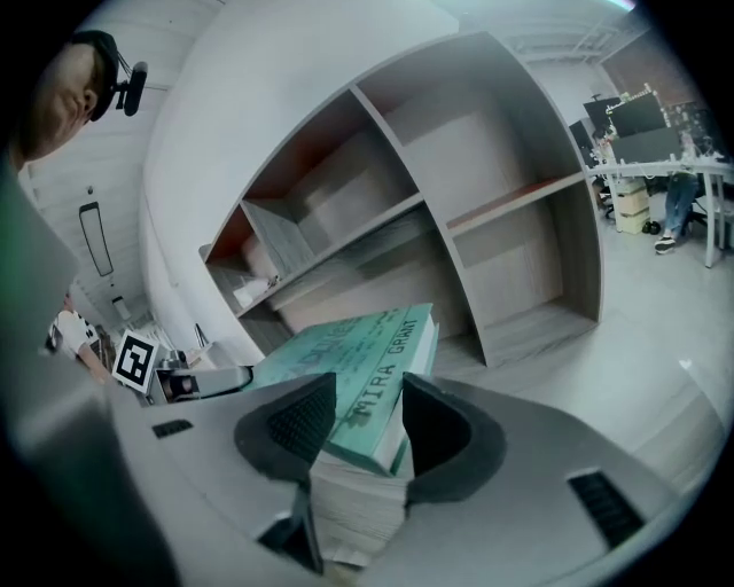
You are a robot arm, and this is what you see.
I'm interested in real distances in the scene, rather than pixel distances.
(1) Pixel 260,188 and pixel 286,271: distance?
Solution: 19.3 centimetres
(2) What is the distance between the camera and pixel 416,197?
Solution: 21.2 centimetres
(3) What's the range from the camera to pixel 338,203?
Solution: 37.5 centimetres
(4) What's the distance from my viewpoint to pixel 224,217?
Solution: 49.7 centimetres
